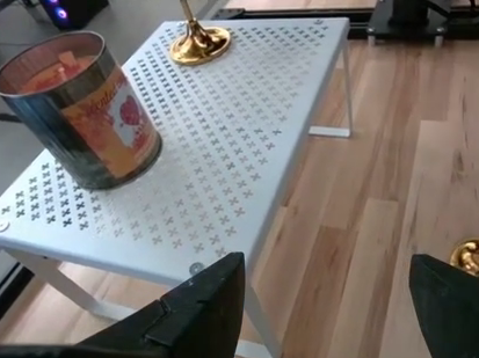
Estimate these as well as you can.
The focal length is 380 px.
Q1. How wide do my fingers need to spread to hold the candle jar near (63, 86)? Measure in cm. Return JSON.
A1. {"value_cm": 7.0}

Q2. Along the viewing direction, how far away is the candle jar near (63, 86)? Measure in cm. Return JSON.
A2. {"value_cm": 22.5}

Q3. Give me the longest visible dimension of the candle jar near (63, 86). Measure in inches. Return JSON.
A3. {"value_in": 4.4}

